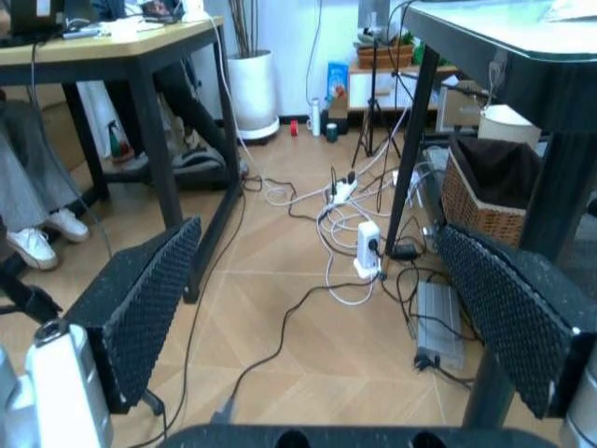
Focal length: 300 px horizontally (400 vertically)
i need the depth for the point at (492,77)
Roughly 0.29 m.
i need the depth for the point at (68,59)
Roughly 0.87 m.
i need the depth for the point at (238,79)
Roughly 2.16 m.
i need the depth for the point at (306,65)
Roughly 2.49 m.
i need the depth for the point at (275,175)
Roughly 1.99 m.
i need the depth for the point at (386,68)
Roughly 2.12 m.
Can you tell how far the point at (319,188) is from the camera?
Roughly 1.82 m.
